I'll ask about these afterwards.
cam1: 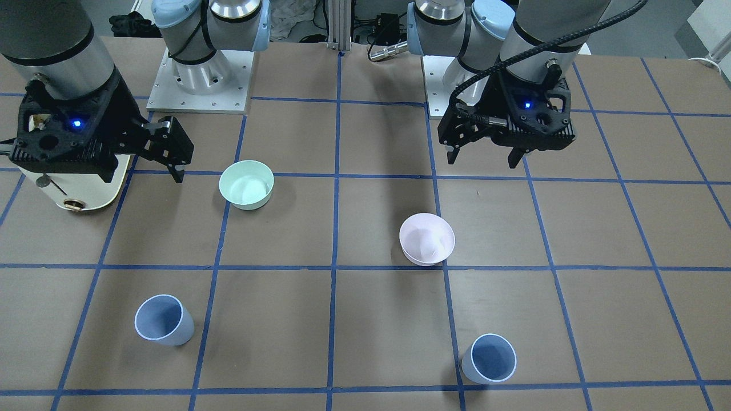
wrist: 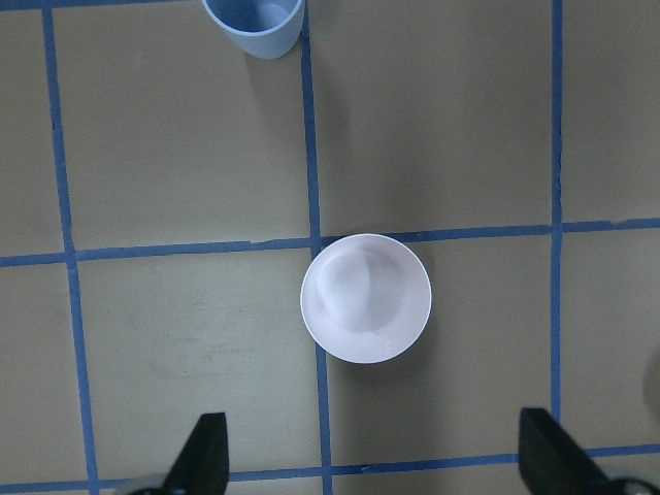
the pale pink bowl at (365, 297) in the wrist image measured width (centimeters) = 12
